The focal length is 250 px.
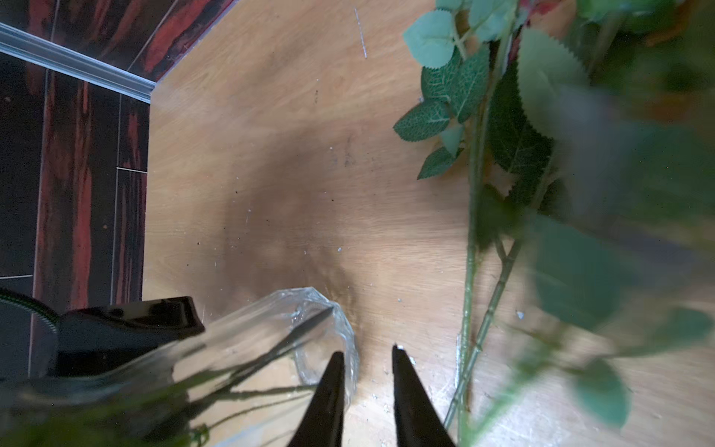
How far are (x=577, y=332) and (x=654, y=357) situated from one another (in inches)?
1.06

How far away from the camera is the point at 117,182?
61.5cm

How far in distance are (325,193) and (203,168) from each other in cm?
28.3

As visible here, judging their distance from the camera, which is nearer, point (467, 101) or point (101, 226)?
point (467, 101)

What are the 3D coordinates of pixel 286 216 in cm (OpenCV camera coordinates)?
(-8.1, -0.6, 27.3)

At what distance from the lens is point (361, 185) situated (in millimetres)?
215

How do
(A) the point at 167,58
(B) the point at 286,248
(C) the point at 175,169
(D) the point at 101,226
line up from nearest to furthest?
(B) the point at 286,248, (C) the point at 175,169, (A) the point at 167,58, (D) the point at 101,226

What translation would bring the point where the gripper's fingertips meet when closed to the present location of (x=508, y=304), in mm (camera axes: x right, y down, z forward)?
(86, -5, 52)

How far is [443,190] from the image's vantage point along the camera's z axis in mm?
173

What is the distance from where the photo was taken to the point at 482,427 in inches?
6.03

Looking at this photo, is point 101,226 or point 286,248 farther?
point 101,226

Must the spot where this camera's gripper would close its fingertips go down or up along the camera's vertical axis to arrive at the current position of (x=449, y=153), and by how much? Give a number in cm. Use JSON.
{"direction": "up", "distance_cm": 9.0}

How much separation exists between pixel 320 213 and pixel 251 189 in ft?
0.421

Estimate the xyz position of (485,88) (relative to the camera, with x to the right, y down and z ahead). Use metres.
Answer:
(0.068, -0.068, 0.138)

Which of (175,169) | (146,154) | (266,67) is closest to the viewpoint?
(266,67)

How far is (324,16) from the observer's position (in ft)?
0.824

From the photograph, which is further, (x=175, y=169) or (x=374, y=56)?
(x=175, y=169)

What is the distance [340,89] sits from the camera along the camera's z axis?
23.4 centimetres

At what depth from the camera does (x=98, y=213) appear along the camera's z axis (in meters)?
0.589

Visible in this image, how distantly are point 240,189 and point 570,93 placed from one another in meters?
0.338

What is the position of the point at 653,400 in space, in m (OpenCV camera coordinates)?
(0.132, 0.076, 0.113)

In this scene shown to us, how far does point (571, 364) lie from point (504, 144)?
0.113 meters

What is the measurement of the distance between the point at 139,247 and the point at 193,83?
17.67 inches

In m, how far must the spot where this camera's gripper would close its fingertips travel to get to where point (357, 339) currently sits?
0.124

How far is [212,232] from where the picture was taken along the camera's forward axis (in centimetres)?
37.8

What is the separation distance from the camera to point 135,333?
0.135m

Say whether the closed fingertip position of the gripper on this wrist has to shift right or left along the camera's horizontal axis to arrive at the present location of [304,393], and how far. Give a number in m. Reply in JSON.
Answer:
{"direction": "left", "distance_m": 0.048}
